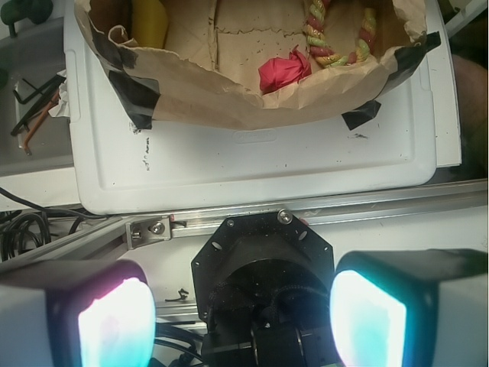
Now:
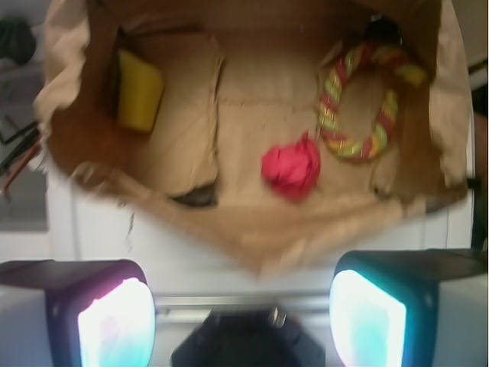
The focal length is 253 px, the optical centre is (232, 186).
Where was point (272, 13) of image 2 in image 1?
out of view
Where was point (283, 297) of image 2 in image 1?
[289, 201]
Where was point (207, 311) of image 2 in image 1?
[221, 220]
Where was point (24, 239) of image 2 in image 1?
[49, 172]
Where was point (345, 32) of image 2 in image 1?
out of view
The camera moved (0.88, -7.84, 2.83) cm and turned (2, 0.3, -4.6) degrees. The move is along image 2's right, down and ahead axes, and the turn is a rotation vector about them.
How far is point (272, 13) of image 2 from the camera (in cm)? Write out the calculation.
Match in image 1: out of view, so can't triangulate
Depth by eye ~ 23.4 cm
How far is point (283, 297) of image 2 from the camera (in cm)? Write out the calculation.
Match in image 1: (289, 201)
Lens distortion: small
Without the rotation = (289, 201) rotated by (-2, -0.3, 4.6) degrees = (286, 214)
Disparity in y = 214 - 297 = -83 px
Pixels from centre = 214 - 186 = 28 px
Depth = (focal length * move down - pixels from centre * move ahead) / disparity = (253 * (-7.84) - 28 * 2.83) / (-83) = (-1983.52 - 79.24) / (-83) = -2062.76 / (-83) = 24.9 cm
